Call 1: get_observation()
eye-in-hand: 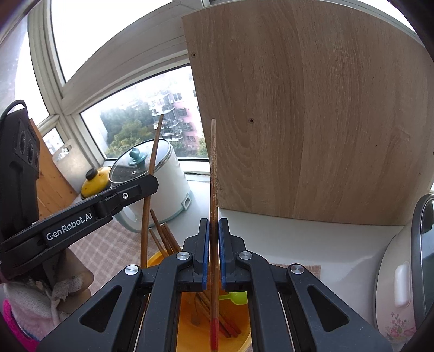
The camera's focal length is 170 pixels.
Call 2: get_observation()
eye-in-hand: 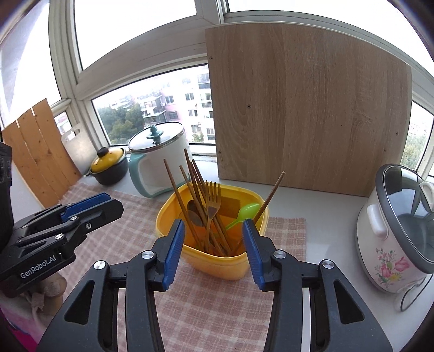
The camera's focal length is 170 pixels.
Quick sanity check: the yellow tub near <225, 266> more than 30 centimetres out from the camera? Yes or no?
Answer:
no
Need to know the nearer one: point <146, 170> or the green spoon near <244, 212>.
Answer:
the green spoon near <244, 212>
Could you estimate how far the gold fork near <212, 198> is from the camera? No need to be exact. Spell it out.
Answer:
twenty-five centimetres
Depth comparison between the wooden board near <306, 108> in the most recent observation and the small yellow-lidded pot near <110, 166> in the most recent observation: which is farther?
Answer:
the small yellow-lidded pot
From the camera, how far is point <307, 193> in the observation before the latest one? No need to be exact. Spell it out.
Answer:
twenty-eight centimetres
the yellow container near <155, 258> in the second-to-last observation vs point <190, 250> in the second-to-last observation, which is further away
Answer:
the yellow container near <155, 258> in the second-to-last observation
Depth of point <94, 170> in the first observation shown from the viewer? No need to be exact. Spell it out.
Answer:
forty-five centimetres
